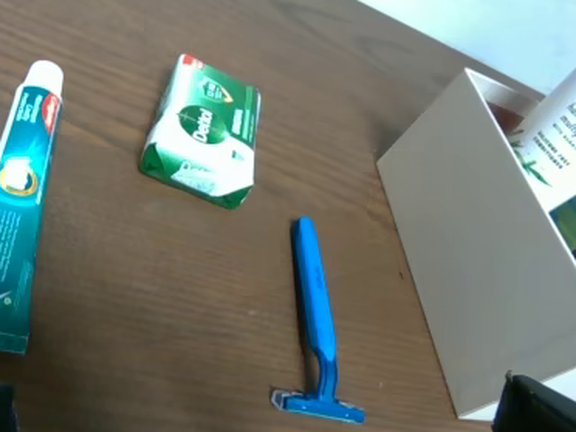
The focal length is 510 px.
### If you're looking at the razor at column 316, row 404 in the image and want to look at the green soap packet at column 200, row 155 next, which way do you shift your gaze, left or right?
left

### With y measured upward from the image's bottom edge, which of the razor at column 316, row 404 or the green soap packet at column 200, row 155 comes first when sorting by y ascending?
the razor

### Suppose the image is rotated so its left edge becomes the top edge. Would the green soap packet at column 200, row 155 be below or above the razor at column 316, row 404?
above

